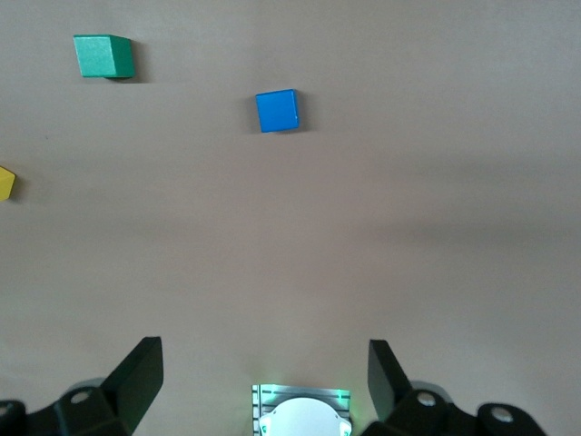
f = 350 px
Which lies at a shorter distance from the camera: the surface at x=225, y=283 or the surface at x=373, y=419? the surface at x=225, y=283
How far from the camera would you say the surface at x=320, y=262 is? approx. 0.587 metres
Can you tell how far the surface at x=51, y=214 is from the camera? approx. 0.589 metres
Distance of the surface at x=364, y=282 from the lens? approx. 0.596 metres
